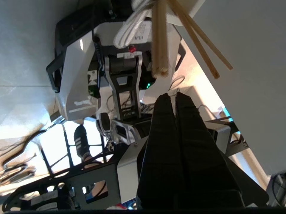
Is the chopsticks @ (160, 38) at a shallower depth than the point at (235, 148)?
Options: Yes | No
Yes
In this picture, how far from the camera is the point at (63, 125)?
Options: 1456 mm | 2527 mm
1456 mm
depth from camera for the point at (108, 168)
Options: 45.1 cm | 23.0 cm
45.1 cm
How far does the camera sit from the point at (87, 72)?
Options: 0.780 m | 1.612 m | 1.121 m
0.780 m
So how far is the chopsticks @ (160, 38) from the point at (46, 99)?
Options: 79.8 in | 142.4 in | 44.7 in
44.7 in
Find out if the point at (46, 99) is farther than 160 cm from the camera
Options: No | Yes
No
